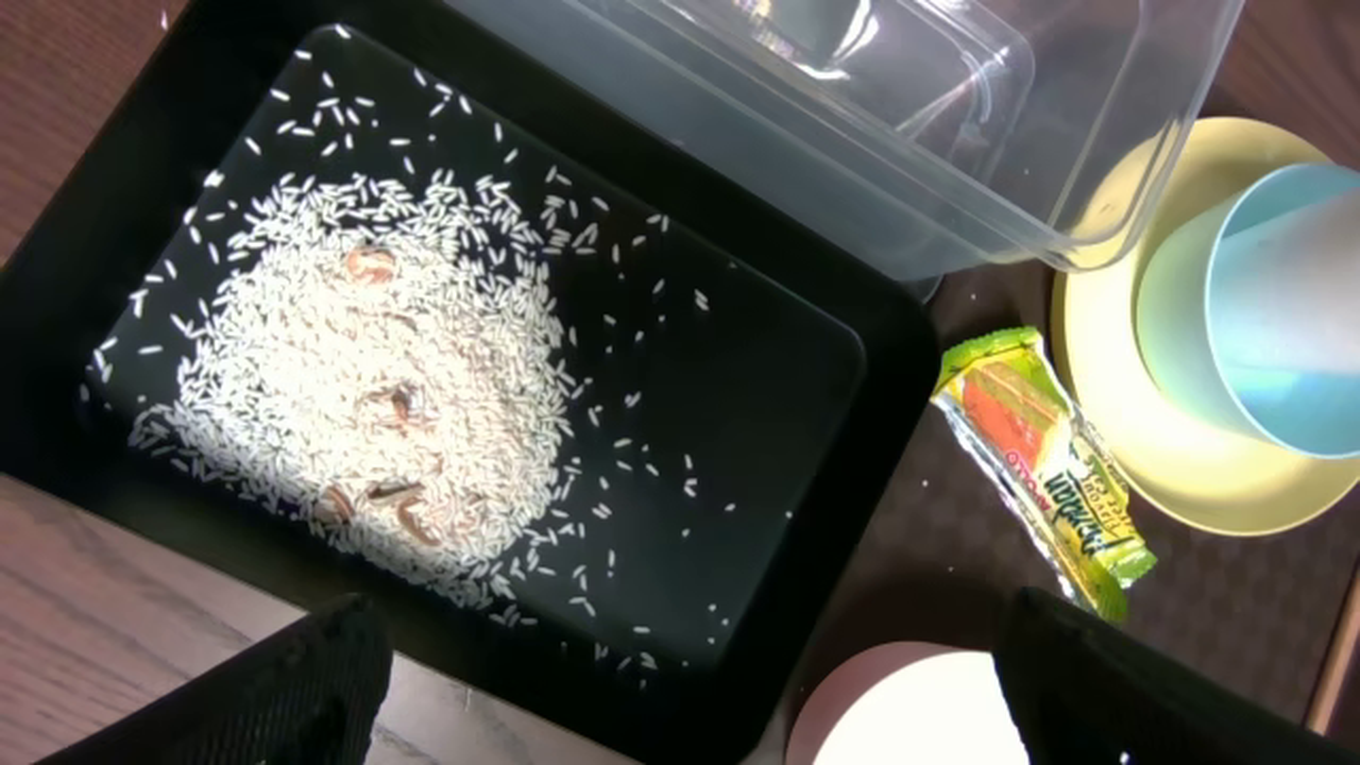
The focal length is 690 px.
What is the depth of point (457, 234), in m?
0.257
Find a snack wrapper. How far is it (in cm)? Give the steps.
Pixel: (1023, 428)
Endpoints: (1006, 502), (1101, 446)
Span in pixels = √((1101 - 1006)² + (502 - 446)²) = 110 px
Actual span ≈ 4.9 cm
Depth = focal length · actual span / span in pixels = 690 · 4.9 / 110 = 30.7 cm
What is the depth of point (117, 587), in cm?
23.1
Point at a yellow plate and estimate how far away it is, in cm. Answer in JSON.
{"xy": [1229, 485], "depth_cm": 31.7}
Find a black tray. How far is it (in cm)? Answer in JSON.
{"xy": [780, 379], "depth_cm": 28.0}
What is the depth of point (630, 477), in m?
0.267
